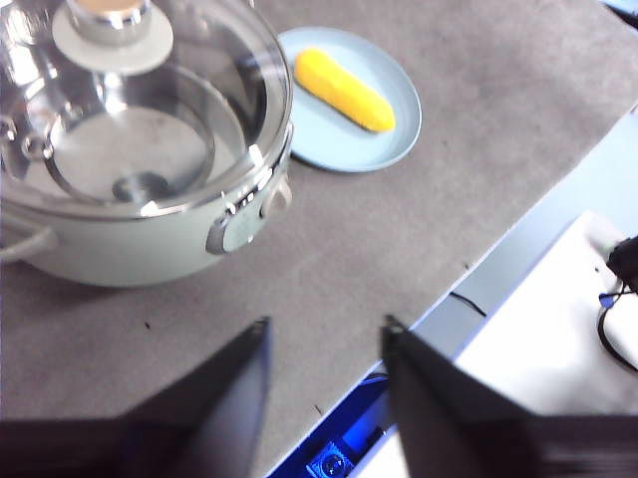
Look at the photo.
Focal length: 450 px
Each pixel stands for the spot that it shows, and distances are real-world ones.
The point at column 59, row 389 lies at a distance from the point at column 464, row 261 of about 0.388 metres.
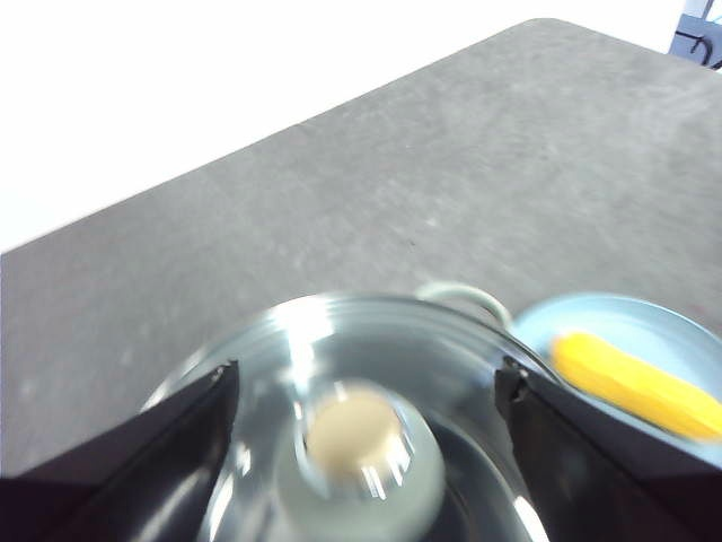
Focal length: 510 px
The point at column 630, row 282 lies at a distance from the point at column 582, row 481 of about 0.461 metres.
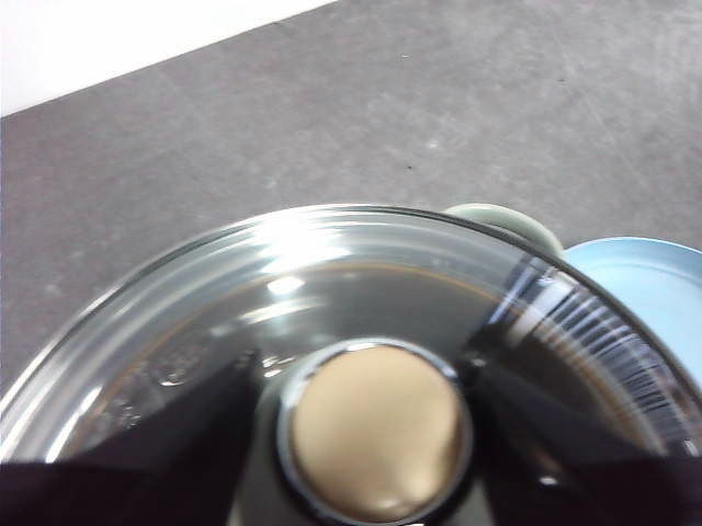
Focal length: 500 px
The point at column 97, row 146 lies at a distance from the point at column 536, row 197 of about 0.396 metres.
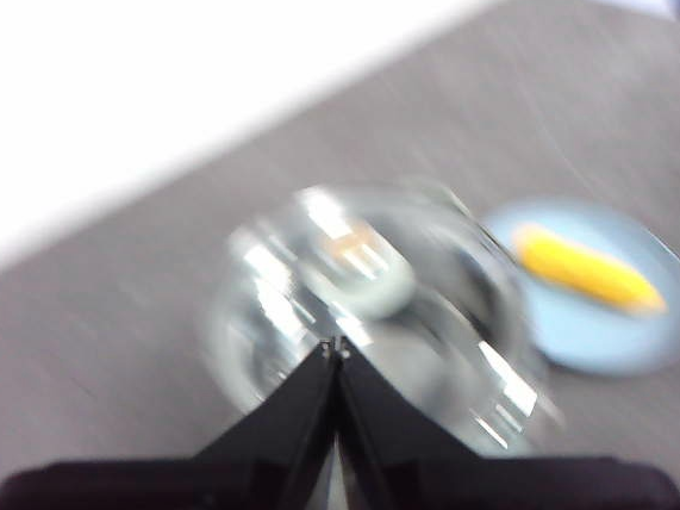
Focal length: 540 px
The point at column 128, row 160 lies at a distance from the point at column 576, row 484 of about 0.820 metres.
